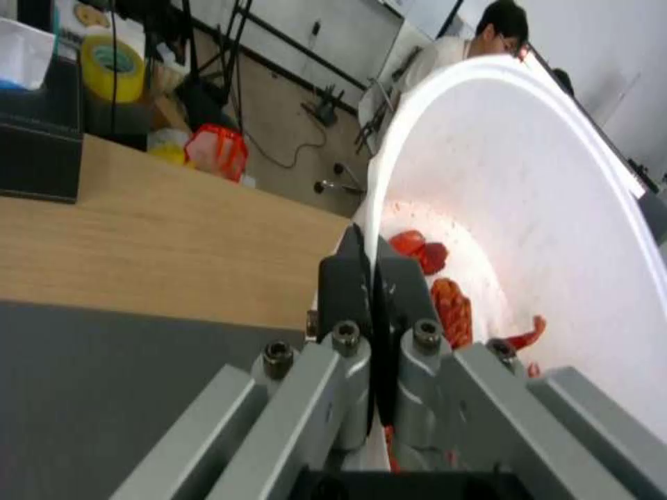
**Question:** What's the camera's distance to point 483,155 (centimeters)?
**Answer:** 21.1 cm

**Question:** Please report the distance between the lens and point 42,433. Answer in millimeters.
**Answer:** 332 mm

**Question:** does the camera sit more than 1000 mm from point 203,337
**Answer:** No

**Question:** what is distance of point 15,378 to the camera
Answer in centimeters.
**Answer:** 34.1 cm

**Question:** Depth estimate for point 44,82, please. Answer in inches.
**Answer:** 16.9 in

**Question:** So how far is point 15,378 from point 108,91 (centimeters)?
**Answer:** 55.8 cm

